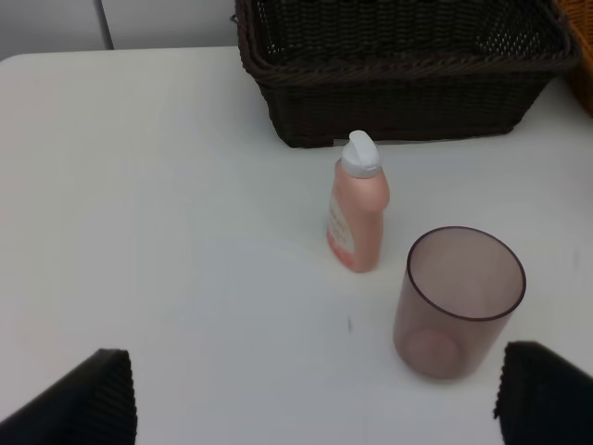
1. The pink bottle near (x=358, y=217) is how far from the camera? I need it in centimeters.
41.7 centimeters
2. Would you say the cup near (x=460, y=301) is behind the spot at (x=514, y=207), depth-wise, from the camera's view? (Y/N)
N
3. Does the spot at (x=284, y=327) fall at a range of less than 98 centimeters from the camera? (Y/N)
Y
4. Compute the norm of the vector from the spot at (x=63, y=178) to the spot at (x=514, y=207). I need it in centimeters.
41.5 centimeters
